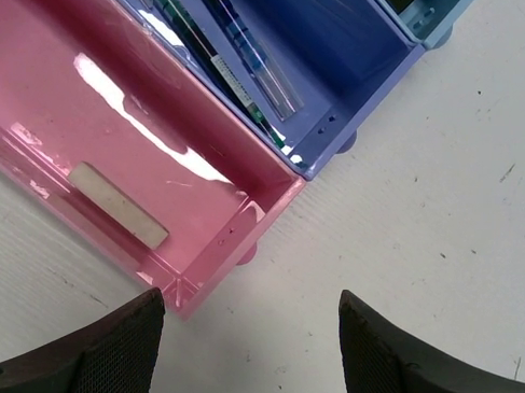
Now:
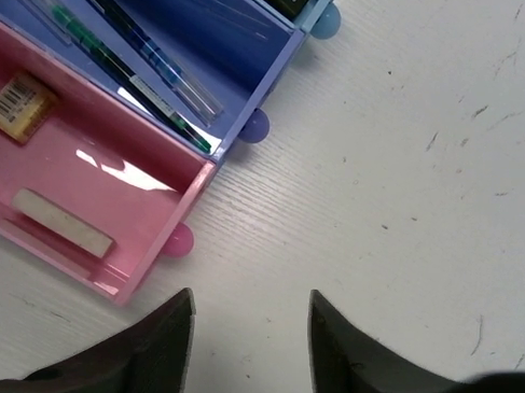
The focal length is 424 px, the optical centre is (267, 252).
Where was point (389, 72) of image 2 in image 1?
[479, 92]
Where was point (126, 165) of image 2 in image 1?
[188, 149]
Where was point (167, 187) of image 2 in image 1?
[228, 181]
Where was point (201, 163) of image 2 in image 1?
[290, 176]
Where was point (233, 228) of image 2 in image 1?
[290, 235]
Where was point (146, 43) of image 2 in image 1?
[233, 21]
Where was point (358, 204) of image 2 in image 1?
[421, 227]
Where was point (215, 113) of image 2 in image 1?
[294, 110]
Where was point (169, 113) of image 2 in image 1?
[247, 103]
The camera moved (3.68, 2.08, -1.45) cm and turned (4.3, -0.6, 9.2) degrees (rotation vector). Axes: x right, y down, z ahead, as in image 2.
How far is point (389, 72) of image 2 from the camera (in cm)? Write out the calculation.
In image 1: (479, 92)
Lens distortion: small
With the camera's turn undone = (479, 92) rotated by (-4.3, 0.6, -9.2) degrees = (453, 96)
Shift in x = 453 - 389 = 64 px
Pixels from centre = 453 - 267 = 186 px
Depth = (focal length × move right - pixels from centre × move ahead) / shift = (424 × 3.68 - 186 × (-1.45)) / 64 = (1560.32 - (-269.7)) / 64 = 1830.02 / 64 = 28.6 cm
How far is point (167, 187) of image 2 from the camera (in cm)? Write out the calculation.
In image 1: (228, 181)
Lens distortion: small
With the camera's turn undone = (228, 181) rotated by (-4.3, 0.6, -9.2) degrees = (225, 220)
Shift in x = 225 - 167 = 58 px
Pixels from centre = 225 - 267 = -42 px
Depth = (focal length × move right - pixels from centre × move ahead) / shift = (424 × 3.68 - (-42) × (-1.45)) / 58 = (1560.32 - 60.9) / 58 = 1499.42 / 58 = 25.9 cm
